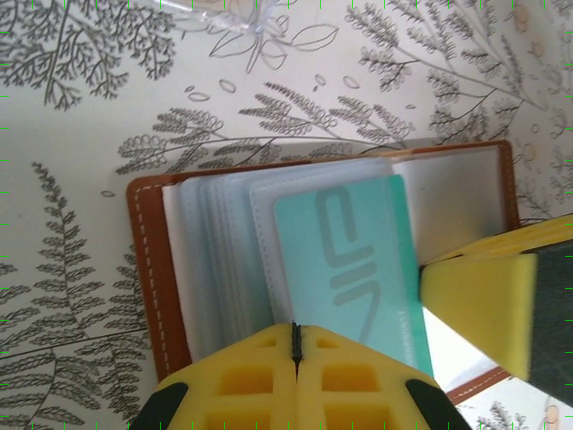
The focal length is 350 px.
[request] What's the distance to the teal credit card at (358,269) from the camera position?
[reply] 11 centimeters.
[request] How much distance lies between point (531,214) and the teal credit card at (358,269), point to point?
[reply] 12 centimeters.
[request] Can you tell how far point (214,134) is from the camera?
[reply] 11 centimeters.
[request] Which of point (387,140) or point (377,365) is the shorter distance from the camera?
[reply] Point (377,365).
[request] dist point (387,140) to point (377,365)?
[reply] 9 centimeters.
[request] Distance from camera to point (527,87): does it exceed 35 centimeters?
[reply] No.
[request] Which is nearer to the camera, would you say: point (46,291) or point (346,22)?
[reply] Point (46,291).
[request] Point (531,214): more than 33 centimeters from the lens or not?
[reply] No.
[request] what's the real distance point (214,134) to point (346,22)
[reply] 7 centimeters.
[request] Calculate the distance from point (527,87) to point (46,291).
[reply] 22 centimeters.
